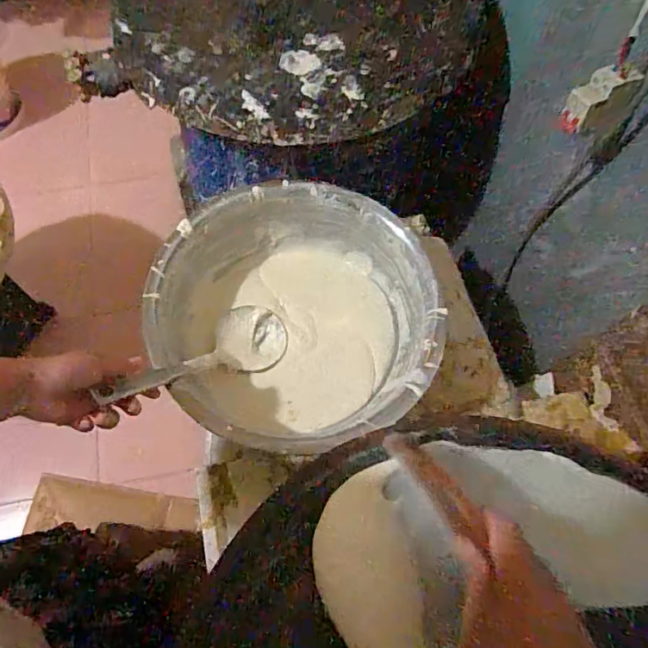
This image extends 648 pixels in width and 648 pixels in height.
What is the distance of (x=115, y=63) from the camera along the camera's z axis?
0.78 meters

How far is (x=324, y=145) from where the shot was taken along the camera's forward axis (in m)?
0.76

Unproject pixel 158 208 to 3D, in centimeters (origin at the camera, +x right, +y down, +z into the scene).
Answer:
(-60.7, -42.2, 174.1)

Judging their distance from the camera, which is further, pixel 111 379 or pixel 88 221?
pixel 88 221

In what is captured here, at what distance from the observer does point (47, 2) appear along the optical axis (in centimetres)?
151.8

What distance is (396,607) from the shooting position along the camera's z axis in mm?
405

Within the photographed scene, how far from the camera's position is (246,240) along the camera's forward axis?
2.745 feet

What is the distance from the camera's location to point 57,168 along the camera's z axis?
1.69 metres

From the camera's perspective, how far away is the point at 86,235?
1.63 metres

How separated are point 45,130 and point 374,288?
5.222ft

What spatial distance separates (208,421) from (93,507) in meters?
0.79

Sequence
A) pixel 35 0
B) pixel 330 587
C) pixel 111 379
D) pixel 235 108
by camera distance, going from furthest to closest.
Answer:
pixel 35 0, pixel 235 108, pixel 111 379, pixel 330 587

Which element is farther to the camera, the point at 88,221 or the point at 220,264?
the point at 88,221

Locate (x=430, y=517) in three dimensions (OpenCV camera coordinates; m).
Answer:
(0.090, 0.168, 0.437)

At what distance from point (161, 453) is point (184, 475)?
3.45 inches

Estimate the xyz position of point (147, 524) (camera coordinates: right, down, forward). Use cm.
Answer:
(-43.5, 49.2, 117.1)

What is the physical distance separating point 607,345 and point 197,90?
747mm

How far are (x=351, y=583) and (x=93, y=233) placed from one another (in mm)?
1572

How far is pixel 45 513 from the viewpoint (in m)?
1.16

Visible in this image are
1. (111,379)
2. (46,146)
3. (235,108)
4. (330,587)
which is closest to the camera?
(330,587)

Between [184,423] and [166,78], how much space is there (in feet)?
2.79

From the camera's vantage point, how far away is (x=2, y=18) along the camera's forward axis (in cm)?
147.5

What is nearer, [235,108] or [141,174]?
[235,108]
